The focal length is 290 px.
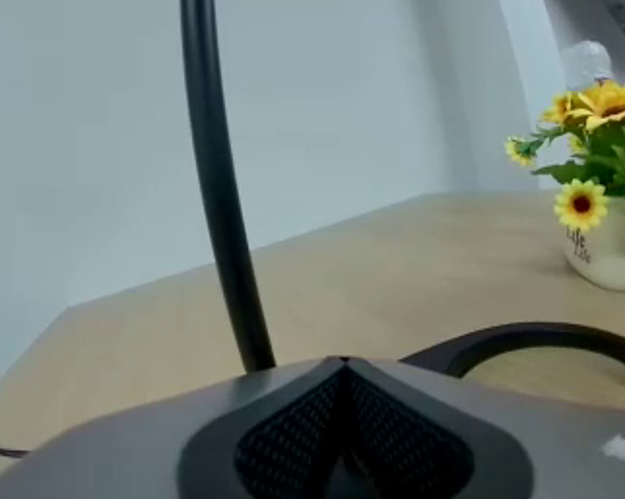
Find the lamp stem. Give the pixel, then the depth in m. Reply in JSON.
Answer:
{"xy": [218, 107], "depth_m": 0.082}

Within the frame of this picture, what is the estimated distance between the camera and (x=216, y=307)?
1.197ft

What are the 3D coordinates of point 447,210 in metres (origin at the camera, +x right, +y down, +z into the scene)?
(0.286, -0.079, 0.577)

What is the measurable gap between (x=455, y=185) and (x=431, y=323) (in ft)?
2.909

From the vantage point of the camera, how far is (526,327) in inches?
6.34

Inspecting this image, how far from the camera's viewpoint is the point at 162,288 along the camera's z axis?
1.638ft

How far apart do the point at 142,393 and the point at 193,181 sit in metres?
0.479

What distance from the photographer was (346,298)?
31.1 centimetres

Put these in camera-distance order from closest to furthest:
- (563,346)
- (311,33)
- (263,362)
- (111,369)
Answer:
(263,362)
(563,346)
(111,369)
(311,33)

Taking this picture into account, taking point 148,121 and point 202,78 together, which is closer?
point 202,78

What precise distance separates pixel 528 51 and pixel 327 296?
115.7cm

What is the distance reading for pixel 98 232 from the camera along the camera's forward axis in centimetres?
53.5

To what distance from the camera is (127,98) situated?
51.7cm

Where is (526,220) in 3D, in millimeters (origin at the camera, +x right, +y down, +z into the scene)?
(336, -39, 390)

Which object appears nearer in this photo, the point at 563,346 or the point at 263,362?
the point at 263,362

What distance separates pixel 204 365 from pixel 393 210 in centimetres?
59.3

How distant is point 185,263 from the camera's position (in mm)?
615

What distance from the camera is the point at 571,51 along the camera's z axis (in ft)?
3.252
